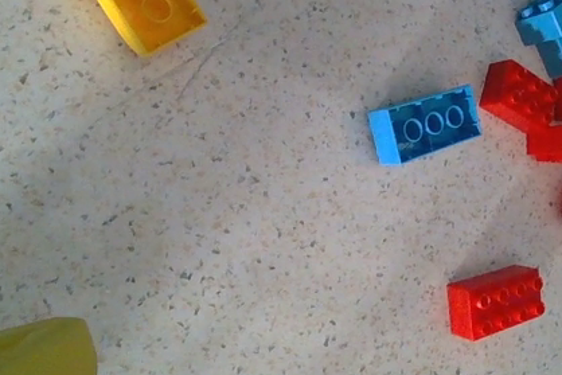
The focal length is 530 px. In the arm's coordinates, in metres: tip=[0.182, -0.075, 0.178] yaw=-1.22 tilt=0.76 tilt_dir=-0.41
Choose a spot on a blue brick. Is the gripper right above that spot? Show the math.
Blue brick: at (417, 128)
Where the gripper would land: (149, 248)
Offset right in the picture ~ 0.137 m
Offset up in the picture ~ 0.061 m
Picture right, in the arm's axes = (cos(yaw), sin(yaw)) = (cos(-1.22), sin(-1.22)) = (0.344, -0.939)
Picture up, in the arm's axes = (-sin(yaw), cos(yaw)) = (0.939, 0.344)
Move = offset right * picture right + offset up * picture up = 0.137 * (0.344, -0.939) + 0.061 * (0.939, 0.344) = (0.104, -0.108) m
New position = tip + move = (0.182, -0.075) + (0.104, -0.108) = (0.286, -0.183) m
Distance to move = sqrt(0.104**2 + (-0.108)**2) = 0.150 m
Lined up (within 0.02 m)? 0.150 >= 0.02, so no
